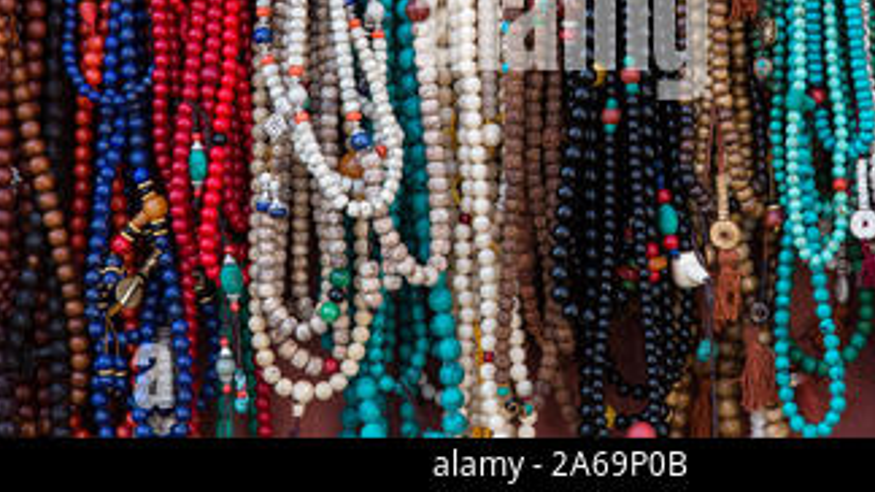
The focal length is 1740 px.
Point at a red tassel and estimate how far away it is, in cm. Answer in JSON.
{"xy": [727, 290], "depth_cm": 96.2}
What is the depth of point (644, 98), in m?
0.949
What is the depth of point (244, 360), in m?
0.958
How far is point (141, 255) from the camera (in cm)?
93.8
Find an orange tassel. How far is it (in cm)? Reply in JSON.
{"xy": [757, 374], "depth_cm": 95.6}
